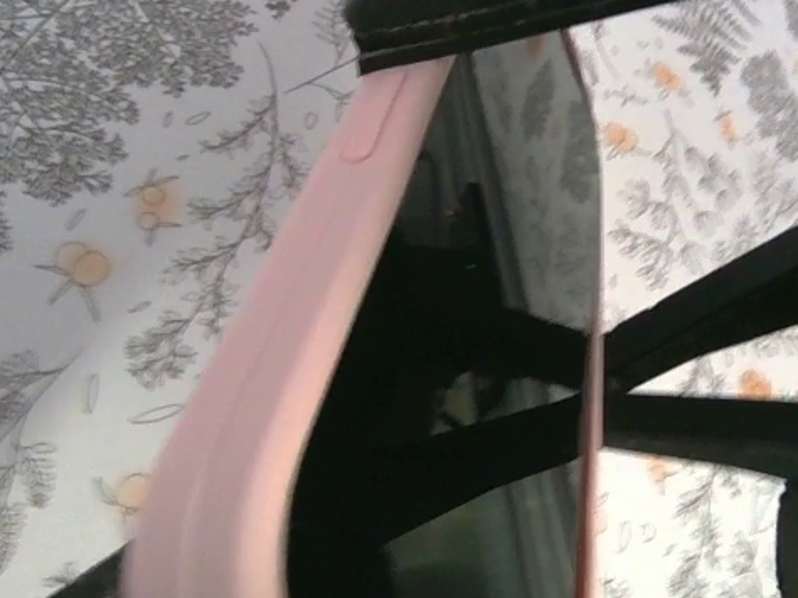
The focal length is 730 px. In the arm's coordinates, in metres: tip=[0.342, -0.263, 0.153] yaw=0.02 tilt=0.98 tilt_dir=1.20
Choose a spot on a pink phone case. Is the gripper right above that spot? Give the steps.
Pink phone case: at (239, 428)
Spot straight below the gripper: (286, 564)
Gap right in the picture ~ -0.042 m
Gap up in the picture ~ 0.002 m
Picture right, in the arm's axes = (cos(yaw), sin(yaw)) = (cos(0.02), sin(0.02)) = (1.000, 0.020)
Picture up, in the arm's axes = (-sin(yaw), cos(yaw)) = (-0.020, 1.000)
Move = gap right * picture right + gap up * picture up = -0.042 * (1.000, 0.020) + 0.002 * (-0.020, 1.000) = (-0.042, 0.001) m
Target = tip + move = (0.342, -0.263) + (-0.042, 0.001) = (0.300, -0.262) m
Length of the move = sqrt((-0.042)**2 + 0.001**2) = 0.042 m
Lined up (within 0.02 m)? 0.042 >= 0.02, so no
